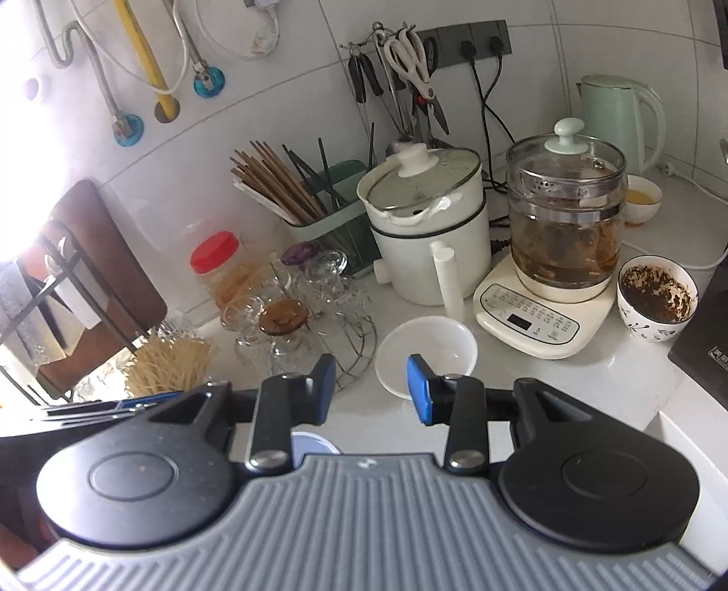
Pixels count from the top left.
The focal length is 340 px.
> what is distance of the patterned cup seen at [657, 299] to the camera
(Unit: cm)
34 centimetres
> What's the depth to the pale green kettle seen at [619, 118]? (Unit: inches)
18 inches
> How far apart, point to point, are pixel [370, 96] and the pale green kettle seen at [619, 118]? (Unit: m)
0.48 metres
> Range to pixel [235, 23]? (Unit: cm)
39 centimetres
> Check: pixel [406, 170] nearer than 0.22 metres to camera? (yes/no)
no
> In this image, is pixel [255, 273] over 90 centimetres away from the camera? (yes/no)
no
